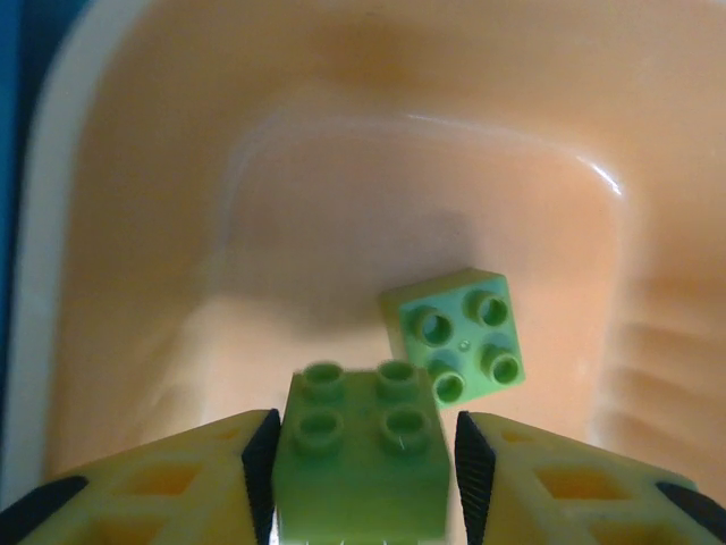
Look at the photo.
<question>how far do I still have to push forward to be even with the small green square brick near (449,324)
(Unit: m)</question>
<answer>0.032 metres</answer>
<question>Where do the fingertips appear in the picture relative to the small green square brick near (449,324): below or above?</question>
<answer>below</answer>
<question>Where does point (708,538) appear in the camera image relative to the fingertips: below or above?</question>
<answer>below</answer>
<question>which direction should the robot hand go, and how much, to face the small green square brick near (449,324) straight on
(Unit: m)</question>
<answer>0.021 metres right, 0.006 metres up</answer>
